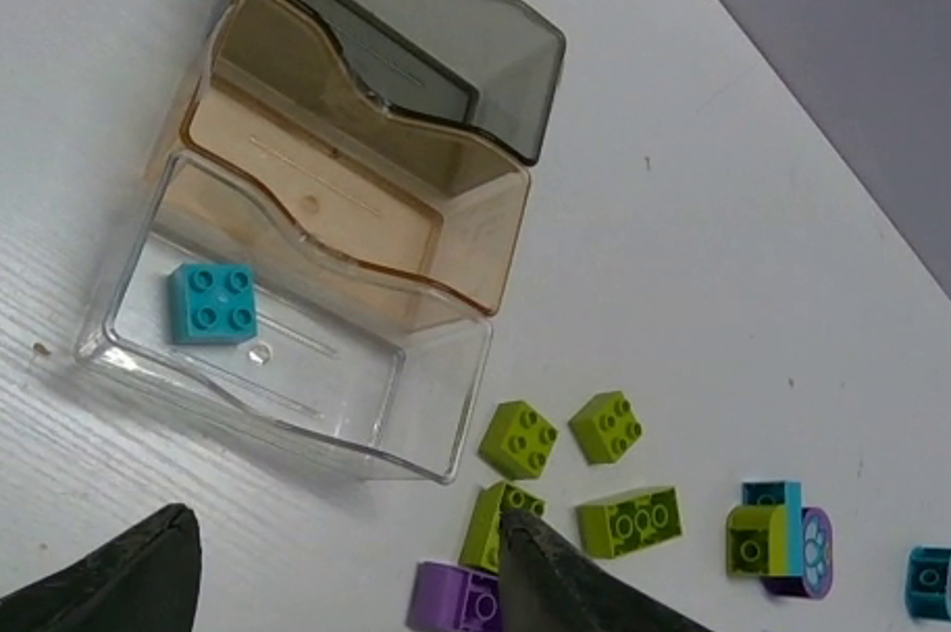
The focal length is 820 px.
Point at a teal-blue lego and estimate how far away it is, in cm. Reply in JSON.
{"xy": [213, 296], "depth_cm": 35.3}
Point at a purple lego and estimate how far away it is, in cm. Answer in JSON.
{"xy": [454, 601], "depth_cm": 40.9}
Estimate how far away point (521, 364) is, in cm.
47.1
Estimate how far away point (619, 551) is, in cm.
47.2
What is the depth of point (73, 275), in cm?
34.1
